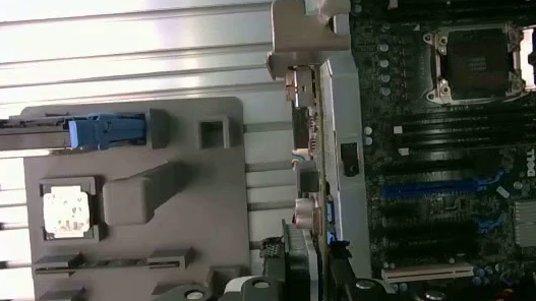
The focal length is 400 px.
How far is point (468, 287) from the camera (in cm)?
38.8
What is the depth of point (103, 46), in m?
0.398
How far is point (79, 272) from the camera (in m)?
0.395
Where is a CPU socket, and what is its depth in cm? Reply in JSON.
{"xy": [477, 68], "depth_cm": 38.1}
